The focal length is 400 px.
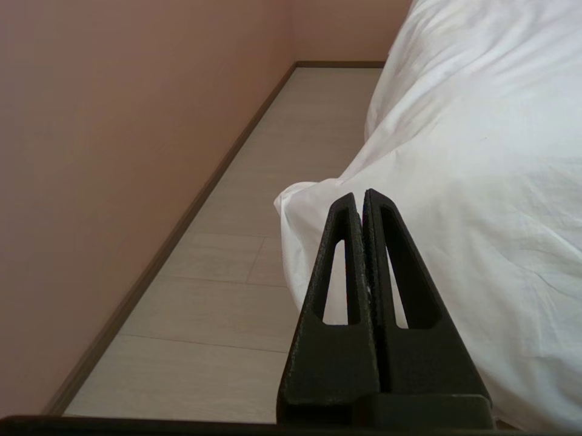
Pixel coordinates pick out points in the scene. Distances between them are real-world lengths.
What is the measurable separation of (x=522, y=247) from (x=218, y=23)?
1387 millimetres

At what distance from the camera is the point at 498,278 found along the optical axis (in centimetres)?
44.3

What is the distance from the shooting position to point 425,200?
1.481 feet

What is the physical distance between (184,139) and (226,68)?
439 mm

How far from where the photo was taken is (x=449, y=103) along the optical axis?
50.1 centimetres

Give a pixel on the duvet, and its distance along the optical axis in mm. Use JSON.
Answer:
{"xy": [543, 182], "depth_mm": 416}

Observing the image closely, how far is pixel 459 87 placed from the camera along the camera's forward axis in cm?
52.1

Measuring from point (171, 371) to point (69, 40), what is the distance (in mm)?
710

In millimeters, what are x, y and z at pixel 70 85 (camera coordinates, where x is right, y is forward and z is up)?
(-434, 826, 263)

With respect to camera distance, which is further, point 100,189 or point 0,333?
point 100,189

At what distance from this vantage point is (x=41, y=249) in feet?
2.553

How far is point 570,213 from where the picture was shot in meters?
0.412

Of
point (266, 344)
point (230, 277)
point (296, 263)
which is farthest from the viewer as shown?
point (230, 277)

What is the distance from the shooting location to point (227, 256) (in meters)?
1.179

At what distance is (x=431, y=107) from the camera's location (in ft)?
1.686

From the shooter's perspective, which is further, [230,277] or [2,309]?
[230,277]

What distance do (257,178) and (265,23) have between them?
93.1cm

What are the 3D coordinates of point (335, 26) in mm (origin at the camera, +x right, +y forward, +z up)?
(287, 2491, 1209)
